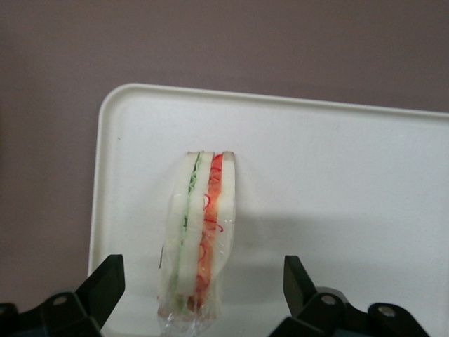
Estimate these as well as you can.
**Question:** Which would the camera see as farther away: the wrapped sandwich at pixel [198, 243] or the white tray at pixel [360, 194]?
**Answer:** the white tray

